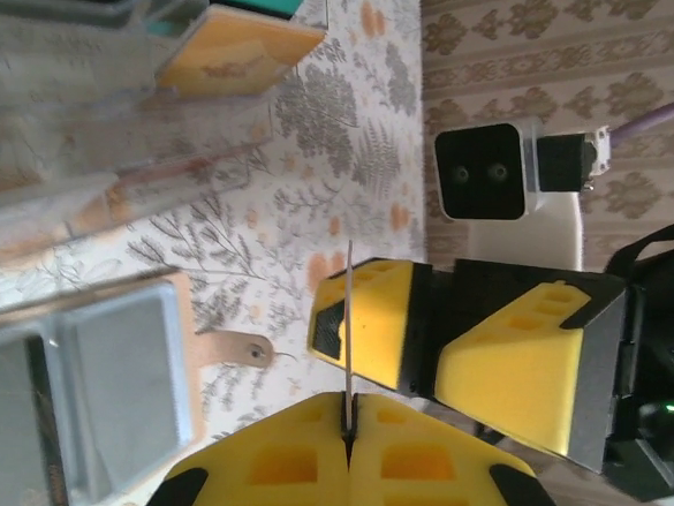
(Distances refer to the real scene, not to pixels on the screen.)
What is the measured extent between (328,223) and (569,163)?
273mm

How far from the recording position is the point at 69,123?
20.2 cm

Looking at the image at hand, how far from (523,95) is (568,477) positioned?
22.78 inches

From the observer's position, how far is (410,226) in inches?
25.83

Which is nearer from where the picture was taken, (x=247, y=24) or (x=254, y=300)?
(x=247, y=24)

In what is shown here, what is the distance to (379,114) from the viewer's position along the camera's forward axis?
0.543 metres

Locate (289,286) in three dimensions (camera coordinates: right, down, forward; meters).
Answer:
(-0.039, 0.027, 0.369)

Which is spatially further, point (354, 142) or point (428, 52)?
point (428, 52)

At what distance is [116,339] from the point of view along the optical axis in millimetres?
217

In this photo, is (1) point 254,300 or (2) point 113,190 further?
(1) point 254,300

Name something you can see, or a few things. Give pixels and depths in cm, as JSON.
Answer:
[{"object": "orange card", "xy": [237, 50], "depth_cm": 18.5}]

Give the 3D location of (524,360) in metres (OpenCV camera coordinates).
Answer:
(0.049, 0.028, 0.117)

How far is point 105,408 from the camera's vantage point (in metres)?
0.211

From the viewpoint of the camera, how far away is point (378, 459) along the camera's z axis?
67 mm

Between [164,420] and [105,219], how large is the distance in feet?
0.365

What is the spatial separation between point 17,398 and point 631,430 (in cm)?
24.2

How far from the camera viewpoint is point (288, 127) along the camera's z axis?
36.5 cm

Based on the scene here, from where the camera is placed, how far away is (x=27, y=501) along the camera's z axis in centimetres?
17.9
